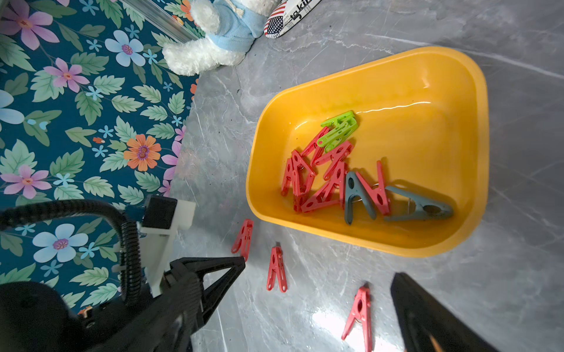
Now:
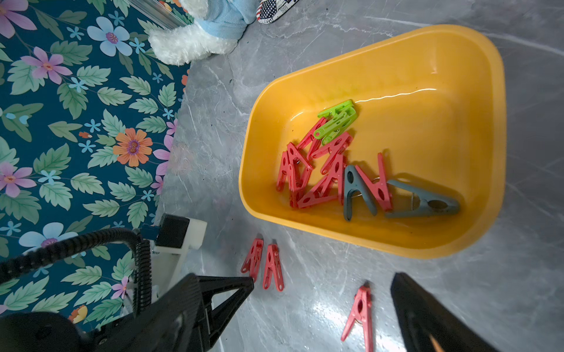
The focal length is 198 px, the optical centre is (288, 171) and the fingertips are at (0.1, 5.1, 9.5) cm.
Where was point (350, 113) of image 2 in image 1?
[351, 123]
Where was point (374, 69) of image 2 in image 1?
[373, 83]
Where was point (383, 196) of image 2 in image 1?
[382, 201]
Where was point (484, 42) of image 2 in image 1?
[469, 63]
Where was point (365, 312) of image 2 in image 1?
[364, 312]
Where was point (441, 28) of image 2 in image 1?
[432, 49]
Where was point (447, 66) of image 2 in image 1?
[439, 82]
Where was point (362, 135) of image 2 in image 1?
[362, 143]
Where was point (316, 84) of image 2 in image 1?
[319, 96]
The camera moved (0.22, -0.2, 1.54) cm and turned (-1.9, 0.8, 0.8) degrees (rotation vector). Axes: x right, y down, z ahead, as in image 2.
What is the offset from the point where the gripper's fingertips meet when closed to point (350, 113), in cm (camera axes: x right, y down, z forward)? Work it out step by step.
Same point in image 1: (351, 123)
Lens distortion: small
Corrected for the turn = (351, 123) rotated by (1.9, -0.8, -0.8) degrees = (348, 115)
Parallax in x = 348 - 350 = -2 px, too small to triangulate
Depth by eye ≈ 24.3 cm
Right of the camera ≈ 7.5 cm
Down from the camera ≈ -6.6 cm
From the fingertips = (right, down, depth) - fingertips = (7.5, -6.6, 24.3) - (0.1, 5.1, 9.5) = (7.4, -11.7, 14.8) cm
Would closing now pinch that exact spot? no
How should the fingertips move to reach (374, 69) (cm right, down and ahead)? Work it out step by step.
Same point in image 1: (373, 83)
Lens distortion: small
Corrected for the turn = (373, 83) rotated by (1.9, -0.8, -0.8) degrees = (370, 74)
Parallax in y = 74 - 69 = 5 px, too small to triangulate
Depth by eye ≈ 19.8 cm
Right of the camera ≈ 8.5 cm
Down from the camera ≈ -9.6 cm
From the fingertips = (right, down, depth) - fingertips = (8.5, -9.6, 19.8) - (0.1, 5.1, 9.5) = (8.4, -14.7, 10.3) cm
Would closing now pinch that exact spot? no
